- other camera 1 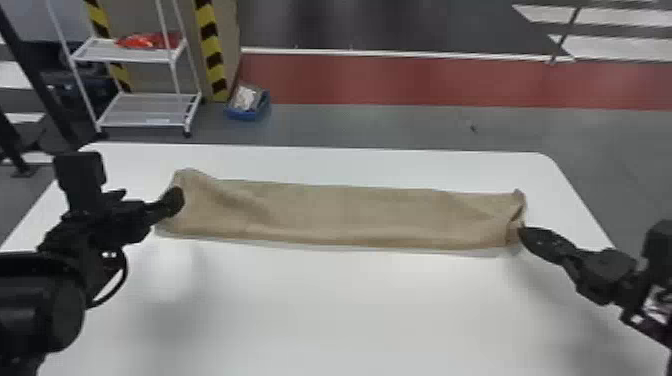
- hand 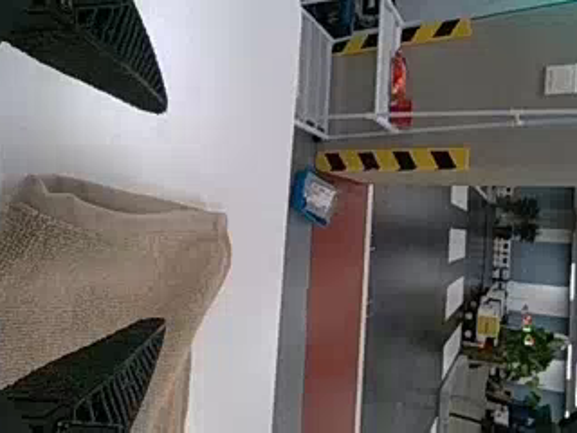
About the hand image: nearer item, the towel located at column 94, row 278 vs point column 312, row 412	towel located at column 94, row 278
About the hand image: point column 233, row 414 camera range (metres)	0.38
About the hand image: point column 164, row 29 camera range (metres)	0.29
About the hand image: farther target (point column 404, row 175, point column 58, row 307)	point column 404, row 175
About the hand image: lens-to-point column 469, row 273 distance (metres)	8.16
